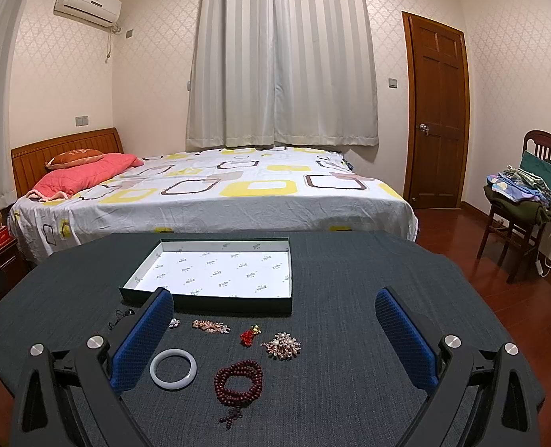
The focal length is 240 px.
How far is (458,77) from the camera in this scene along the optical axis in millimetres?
1612

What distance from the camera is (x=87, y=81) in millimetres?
1442

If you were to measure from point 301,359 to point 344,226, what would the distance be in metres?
0.50

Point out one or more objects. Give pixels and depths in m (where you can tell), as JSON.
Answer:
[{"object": "dark cloth-covered table", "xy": [354, 382], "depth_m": 0.254}, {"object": "box", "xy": [212, 303], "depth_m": 0.380}, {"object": "door", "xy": [438, 113], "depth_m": 1.789}, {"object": "bed", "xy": [215, 200], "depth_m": 0.745}, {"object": "white bangle", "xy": [174, 370]}]

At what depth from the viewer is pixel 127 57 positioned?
66.81 inches

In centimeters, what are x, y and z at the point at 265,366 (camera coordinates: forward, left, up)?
(29.0, 1.4, -19.3)

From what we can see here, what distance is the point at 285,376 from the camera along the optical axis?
0.27 m

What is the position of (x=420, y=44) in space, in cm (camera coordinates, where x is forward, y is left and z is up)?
(153.2, -137.7, 169.1)

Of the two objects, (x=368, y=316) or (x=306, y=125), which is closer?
(x=368, y=316)

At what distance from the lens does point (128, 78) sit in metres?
1.79

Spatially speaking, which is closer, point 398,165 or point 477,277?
point 477,277

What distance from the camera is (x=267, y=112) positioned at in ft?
6.08

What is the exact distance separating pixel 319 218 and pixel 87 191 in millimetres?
1175

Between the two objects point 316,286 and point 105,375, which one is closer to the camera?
point 105,375

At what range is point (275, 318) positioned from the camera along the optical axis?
1.238ft

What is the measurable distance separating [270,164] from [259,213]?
61.3cm

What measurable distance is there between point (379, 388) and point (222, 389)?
199 mm

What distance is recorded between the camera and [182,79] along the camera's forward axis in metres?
1.83
